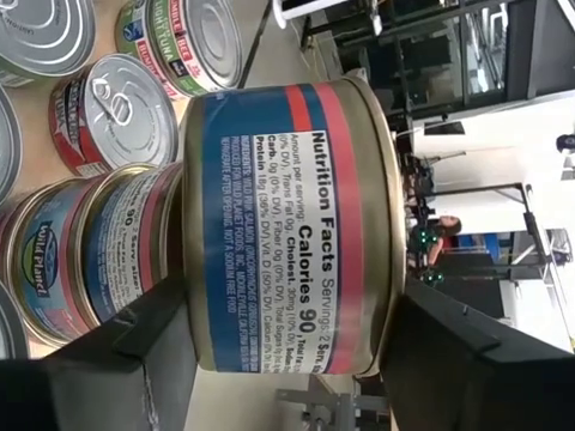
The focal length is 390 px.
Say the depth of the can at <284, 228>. The can at <284, 228> lies at roughly 0.08 m from the camera.
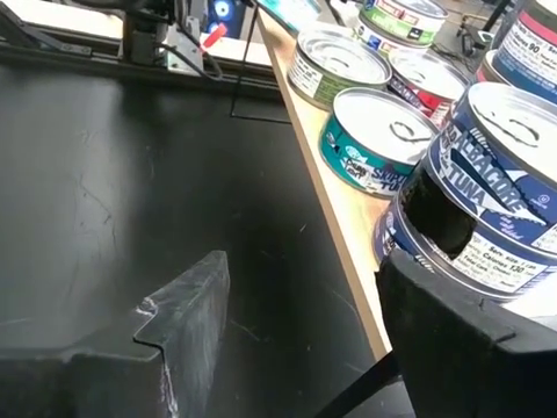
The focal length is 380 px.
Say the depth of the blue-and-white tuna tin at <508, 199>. The blue-and-white tuna tin at <508, 199> lies at roughly 0.15 m from the camera.
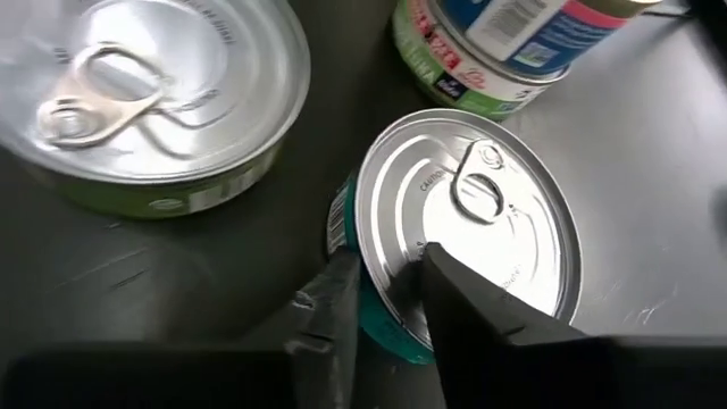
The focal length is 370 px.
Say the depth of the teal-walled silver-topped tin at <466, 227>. The teal-walled silver-topped tin at <466, 227> lies at roughly 0.11 m from the camera.
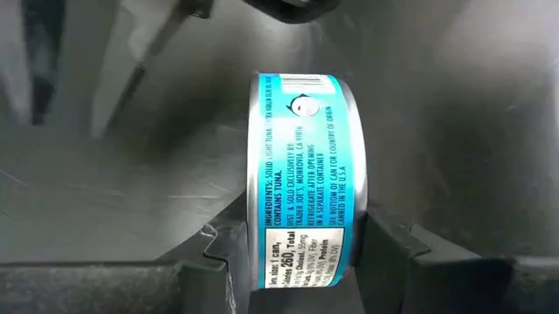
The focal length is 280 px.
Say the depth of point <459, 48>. Point <459, 48> lies at roughly 0.23 m from the camera.
